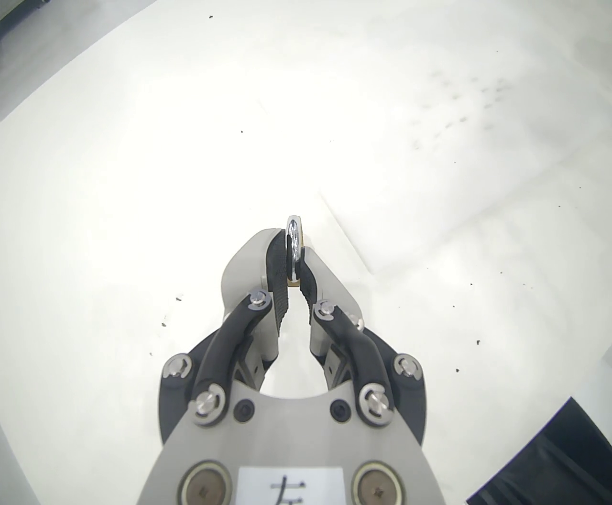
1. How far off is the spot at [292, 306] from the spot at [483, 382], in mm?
156mm
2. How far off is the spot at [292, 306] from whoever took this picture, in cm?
18.1cm
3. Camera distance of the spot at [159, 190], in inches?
8.1in
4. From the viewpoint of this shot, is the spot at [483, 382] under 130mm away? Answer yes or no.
no
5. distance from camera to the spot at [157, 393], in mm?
179mm
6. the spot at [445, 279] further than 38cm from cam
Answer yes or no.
no
